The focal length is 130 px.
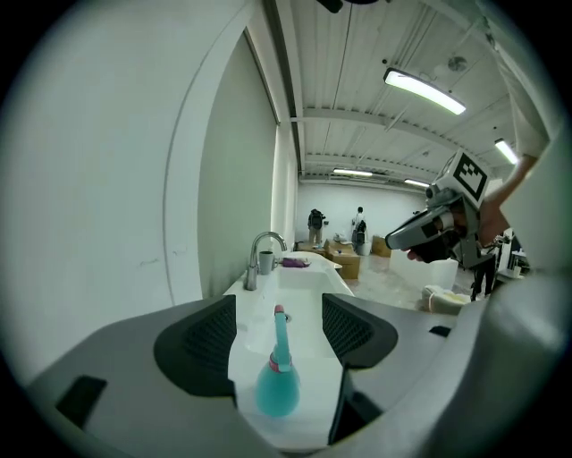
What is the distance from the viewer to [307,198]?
4.29m

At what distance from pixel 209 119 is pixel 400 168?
4.70 meters

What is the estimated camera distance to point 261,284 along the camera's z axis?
2.040 ft

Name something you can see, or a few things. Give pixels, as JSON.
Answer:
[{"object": "bottle", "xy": [277, 384]}]

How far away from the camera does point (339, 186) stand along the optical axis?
4.17 m

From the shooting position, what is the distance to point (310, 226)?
376.2 cm

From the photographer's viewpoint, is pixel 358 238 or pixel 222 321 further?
pixel 358 238

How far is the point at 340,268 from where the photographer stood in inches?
50.28

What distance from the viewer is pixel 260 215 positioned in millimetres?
1297

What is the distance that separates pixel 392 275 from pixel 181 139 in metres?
3.69

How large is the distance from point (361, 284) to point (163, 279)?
2764mm

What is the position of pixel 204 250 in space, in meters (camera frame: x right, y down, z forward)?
(-0.339, 0.090, 0.515)

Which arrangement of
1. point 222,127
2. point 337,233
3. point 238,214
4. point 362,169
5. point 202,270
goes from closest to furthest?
point 202,270
point 222,127
point 238,214
point 337,233
point 362,169

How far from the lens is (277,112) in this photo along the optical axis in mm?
1465

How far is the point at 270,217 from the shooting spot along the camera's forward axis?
1.74m

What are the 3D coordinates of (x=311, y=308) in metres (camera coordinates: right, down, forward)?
(0.136, 0.405, 0.631)

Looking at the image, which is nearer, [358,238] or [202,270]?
[202,270]

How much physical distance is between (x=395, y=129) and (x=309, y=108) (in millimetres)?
1475
